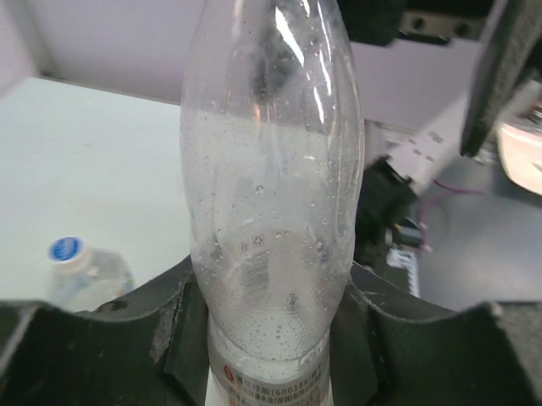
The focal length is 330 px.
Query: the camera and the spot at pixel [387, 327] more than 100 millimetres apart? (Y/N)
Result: N.
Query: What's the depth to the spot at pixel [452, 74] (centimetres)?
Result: 65.1 centimetres.
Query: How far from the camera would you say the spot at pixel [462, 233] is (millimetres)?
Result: 597 millimetres.
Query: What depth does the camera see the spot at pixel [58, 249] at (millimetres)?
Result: 288 millimetres.
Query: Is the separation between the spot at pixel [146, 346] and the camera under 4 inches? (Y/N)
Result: Y.
